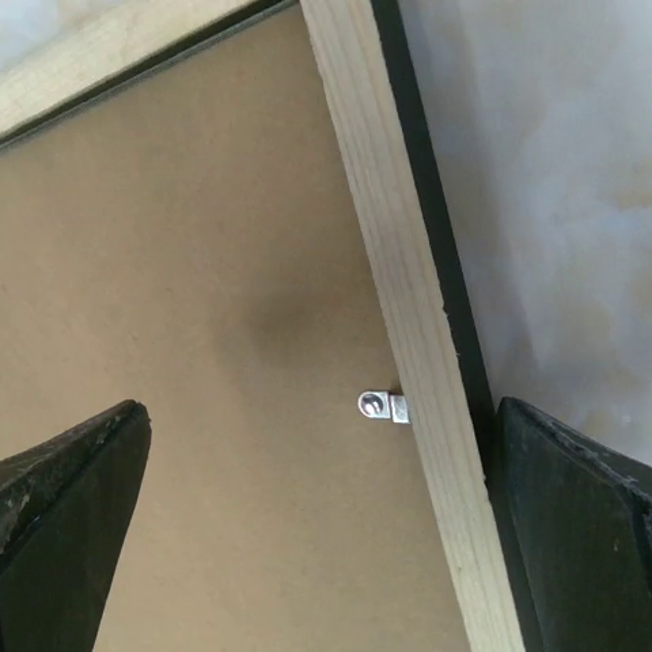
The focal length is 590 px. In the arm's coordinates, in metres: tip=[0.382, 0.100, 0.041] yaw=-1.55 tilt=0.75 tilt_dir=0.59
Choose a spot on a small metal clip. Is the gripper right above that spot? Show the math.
Small metal clip: at (378, 404)
Going straight down, the gripper lands at: (356, 385)
Offset right in the image ≈ 0.007 m
Offset up in the image ≈ -0.004 m
Image right, in the arm's axes = (cos(yaw), sin(yaw)) = (cos(-1.55), sin(-1.55)) = (0.021, -1.000)
Image up, in the arm's axes = (-sin(yaw), cos(yaw)) = (1.000, 0.021)
Move = offset right · image right + offset up · image up = 0.007 · (0.021, -1.000) + (-0.004) · (1.000, 0.021) = (-0.004, -0.007) m
New position = tip + move = (0.382, 0.100) + (-0.004, -0.007) = (0.378, 0.093) m
Length of the move = √((-0.004)² + (-0.007)²) = 0.008 m
Lined up (within 0.02 m)? 0.008 < 0.02, so yes
